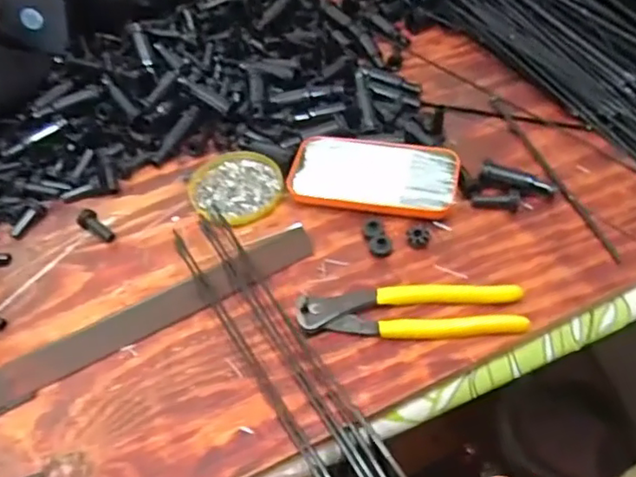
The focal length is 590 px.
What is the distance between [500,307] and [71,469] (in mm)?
322

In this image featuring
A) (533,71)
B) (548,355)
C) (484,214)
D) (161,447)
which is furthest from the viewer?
(533,71)

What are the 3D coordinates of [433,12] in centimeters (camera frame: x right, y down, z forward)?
(13.7, -26.8, 69.8)

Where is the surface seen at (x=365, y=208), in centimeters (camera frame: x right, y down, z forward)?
(4.1, -2.6, 51.4)

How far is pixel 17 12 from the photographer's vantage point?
0.633 meters

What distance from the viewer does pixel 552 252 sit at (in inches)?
18.76

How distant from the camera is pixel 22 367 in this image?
43.4 cm

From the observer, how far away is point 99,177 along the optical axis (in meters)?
0.557

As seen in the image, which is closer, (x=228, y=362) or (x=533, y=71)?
(x=228, y=362)

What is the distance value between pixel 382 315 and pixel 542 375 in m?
0.797

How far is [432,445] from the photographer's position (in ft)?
3.708

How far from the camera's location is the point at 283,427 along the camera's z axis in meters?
0.397

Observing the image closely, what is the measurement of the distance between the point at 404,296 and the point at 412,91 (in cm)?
26.3

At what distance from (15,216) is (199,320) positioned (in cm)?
21.5

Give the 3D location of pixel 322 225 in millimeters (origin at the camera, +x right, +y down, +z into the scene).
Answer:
(4, -11, 512)

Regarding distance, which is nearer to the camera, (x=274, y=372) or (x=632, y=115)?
(x=274, y=372)

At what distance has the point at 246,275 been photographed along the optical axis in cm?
47.1

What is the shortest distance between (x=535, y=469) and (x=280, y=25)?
3.000 ft

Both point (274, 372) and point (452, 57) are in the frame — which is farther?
point (452, 57)

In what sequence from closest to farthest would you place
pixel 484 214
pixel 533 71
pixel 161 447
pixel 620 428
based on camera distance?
pixel 161 447
pixel 484 214
pixel 533 71
pixel 620 428

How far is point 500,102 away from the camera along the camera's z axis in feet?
1.965

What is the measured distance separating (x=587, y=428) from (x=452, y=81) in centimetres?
77.7

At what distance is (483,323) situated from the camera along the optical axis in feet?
1.407
